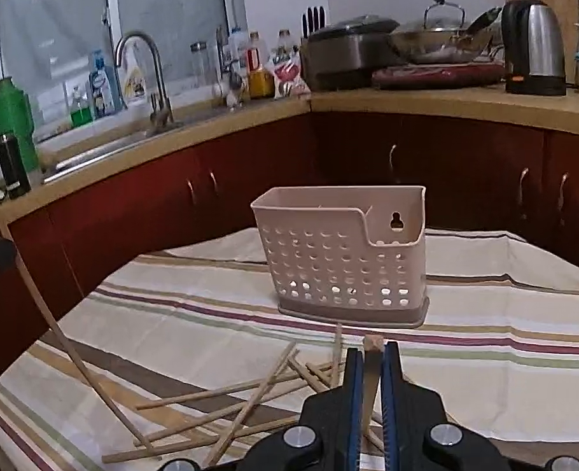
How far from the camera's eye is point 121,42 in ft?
3.512

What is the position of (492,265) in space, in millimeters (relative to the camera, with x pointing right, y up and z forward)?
(284, -40, 498)

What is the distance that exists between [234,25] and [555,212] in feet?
5.037

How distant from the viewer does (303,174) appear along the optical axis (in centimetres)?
118.1

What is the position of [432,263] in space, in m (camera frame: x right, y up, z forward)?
(0.206, -0.040, 0.537)

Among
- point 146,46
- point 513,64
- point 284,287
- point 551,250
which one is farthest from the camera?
point 146,46

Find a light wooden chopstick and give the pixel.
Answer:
(367, 387)

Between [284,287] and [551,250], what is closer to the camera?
[284,287]

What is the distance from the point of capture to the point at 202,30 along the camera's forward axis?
5.178 ft

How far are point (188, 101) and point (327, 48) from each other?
618 millimetres

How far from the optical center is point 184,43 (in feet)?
5.111

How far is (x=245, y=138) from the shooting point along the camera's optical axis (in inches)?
41.36

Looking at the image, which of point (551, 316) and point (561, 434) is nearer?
point (561, 434)

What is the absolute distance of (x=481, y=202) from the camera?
0.739 m

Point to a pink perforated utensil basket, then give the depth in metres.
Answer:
(347, 247), 0.396 metres

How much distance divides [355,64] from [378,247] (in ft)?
3.051

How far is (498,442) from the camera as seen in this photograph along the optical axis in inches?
9.81

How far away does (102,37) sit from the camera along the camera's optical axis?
4.430ft

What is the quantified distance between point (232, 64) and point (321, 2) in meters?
0.634
